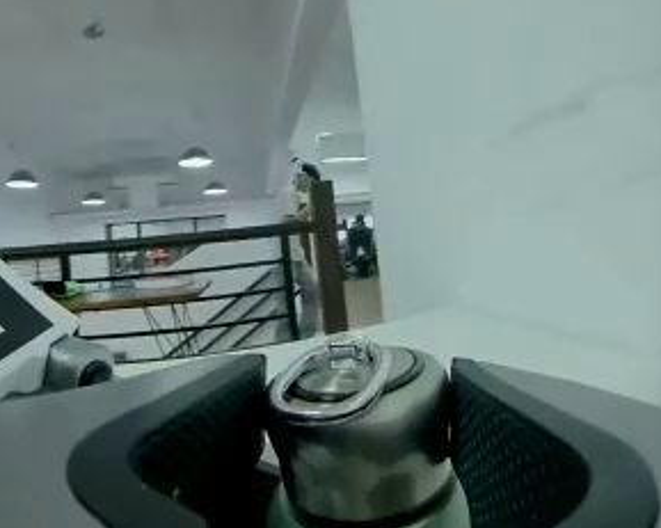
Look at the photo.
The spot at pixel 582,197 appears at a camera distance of 33.0 cm.
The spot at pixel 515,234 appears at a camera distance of 45.5 cm.
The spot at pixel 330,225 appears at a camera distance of 220.3 cm.
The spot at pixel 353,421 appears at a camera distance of 8.1 cm.
